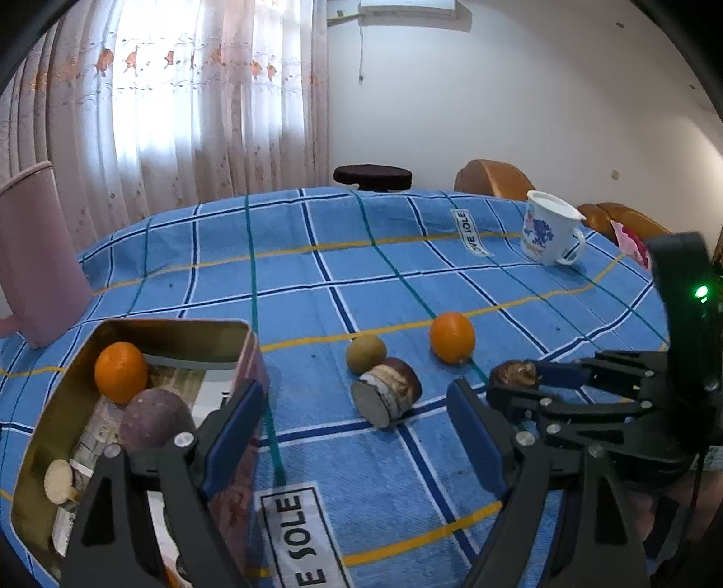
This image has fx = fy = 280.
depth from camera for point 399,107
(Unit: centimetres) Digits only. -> 189.3
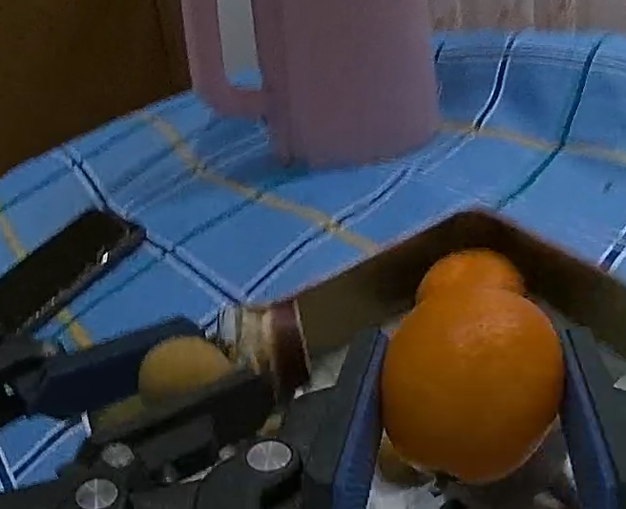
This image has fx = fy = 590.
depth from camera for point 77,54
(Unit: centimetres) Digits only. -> 98.4
